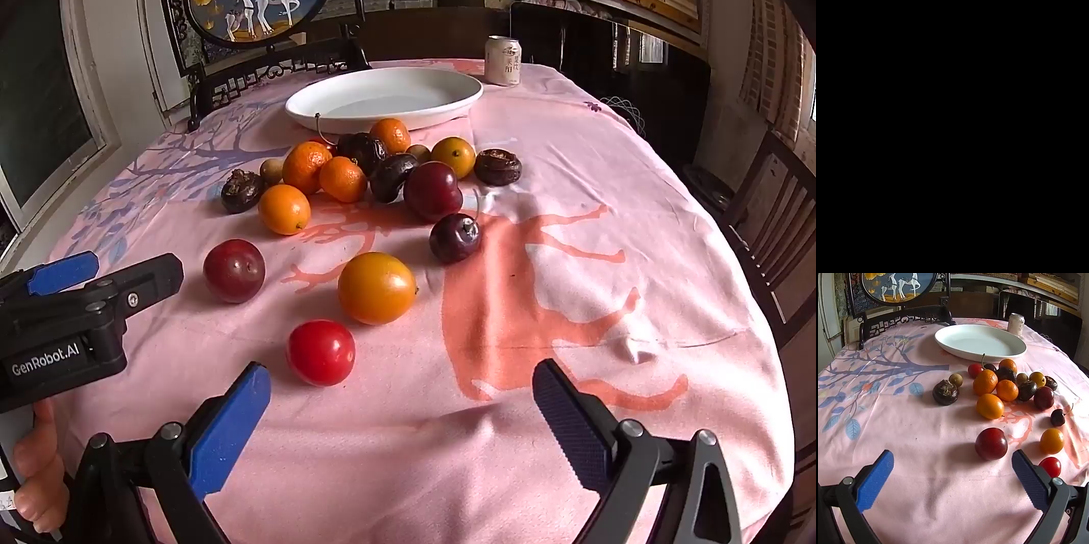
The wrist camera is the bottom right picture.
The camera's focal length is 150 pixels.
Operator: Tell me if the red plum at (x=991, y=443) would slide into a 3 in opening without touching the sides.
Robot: yes
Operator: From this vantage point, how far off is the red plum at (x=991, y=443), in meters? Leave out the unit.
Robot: 0.149
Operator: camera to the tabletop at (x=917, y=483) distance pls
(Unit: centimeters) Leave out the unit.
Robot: 14.4
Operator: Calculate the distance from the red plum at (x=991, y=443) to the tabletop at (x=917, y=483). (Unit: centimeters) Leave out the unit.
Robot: 9.4
